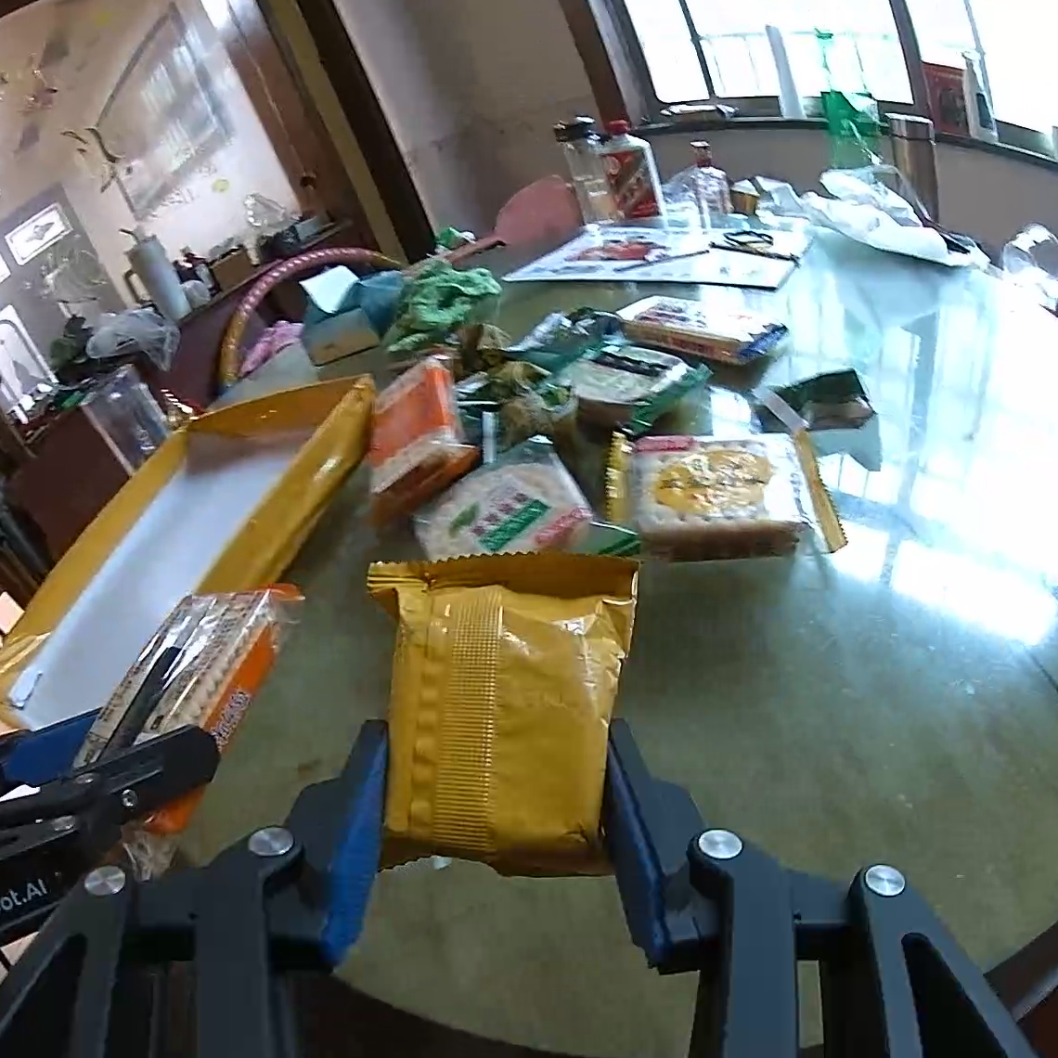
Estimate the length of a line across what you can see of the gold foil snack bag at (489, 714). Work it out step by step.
Physical span ≈ 4.3 cm
Endpoints: (390, 714), (610, 714)
Apparent span = 610 - 390 = 220 px
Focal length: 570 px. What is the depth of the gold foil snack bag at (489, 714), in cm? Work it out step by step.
Depth = focal length · physical span / apparent span = 570 · 4.3 / 220 = 11.1 cm
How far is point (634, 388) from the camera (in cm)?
31.1
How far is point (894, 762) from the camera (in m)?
0.171
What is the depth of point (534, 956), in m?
0.173
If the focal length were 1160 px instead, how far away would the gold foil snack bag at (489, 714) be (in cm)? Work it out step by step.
Depth = focal length · physical span / apparent span = 1160 · 4.3 / 220 = 22.7 cm
